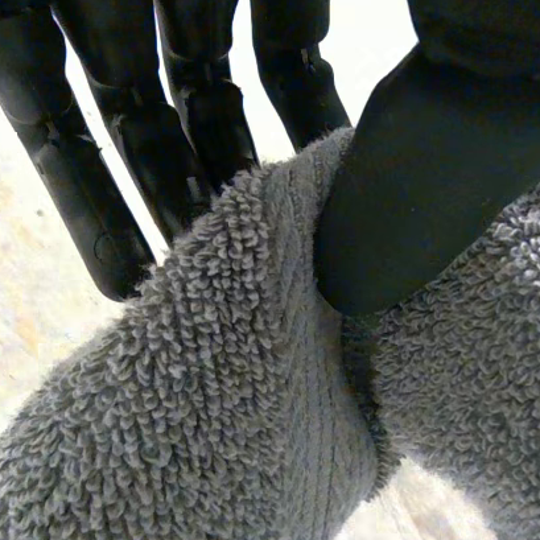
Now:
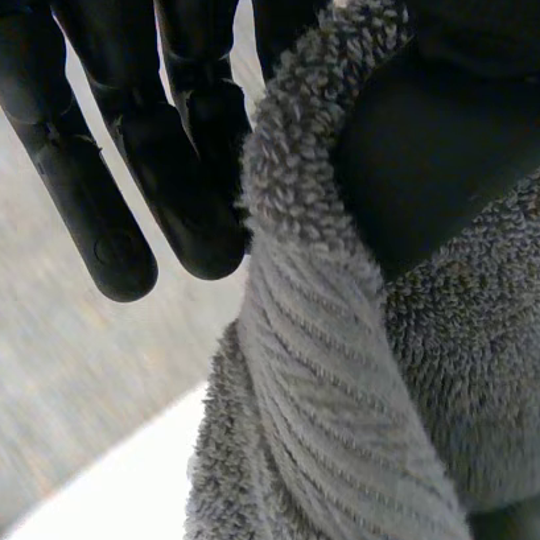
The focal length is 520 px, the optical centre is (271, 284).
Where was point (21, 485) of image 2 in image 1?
out of view
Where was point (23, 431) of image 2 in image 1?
out of view
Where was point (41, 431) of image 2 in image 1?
out of view
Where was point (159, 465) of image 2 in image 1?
out of view
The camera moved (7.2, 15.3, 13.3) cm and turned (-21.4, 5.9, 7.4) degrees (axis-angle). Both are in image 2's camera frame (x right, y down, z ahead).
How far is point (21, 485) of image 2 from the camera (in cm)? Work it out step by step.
Same point in image 1: out of view, so can't triangulate
Depth ≈ 60.5 cm
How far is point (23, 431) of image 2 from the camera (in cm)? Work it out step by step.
Same point in image 1: out of view, so can't triangulate
Depth ≈ 60.1 cm
